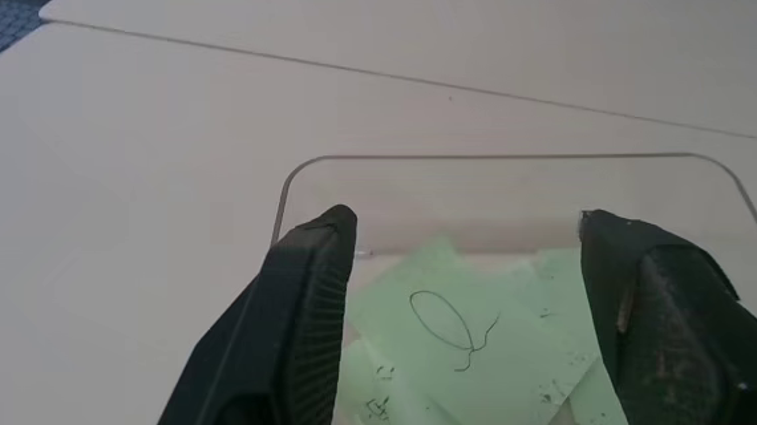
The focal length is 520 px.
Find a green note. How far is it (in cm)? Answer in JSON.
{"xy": [462, 339], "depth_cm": 18.5}
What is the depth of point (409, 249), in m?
0.209
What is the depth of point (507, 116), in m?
0.283
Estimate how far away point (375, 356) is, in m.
0.176
